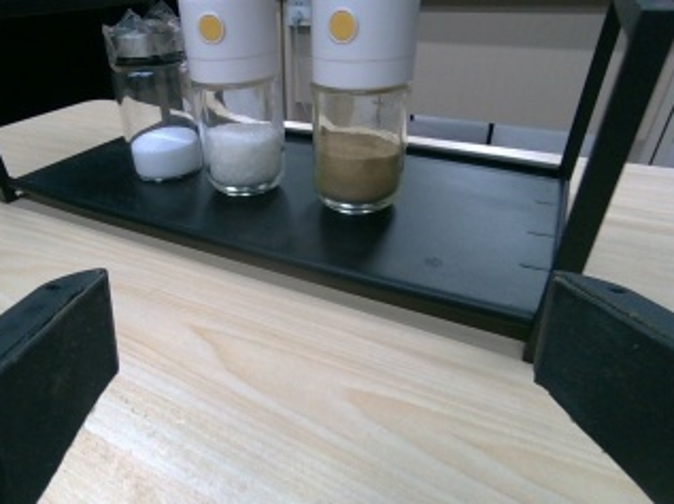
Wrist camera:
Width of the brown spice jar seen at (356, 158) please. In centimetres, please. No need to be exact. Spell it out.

Five centimetres

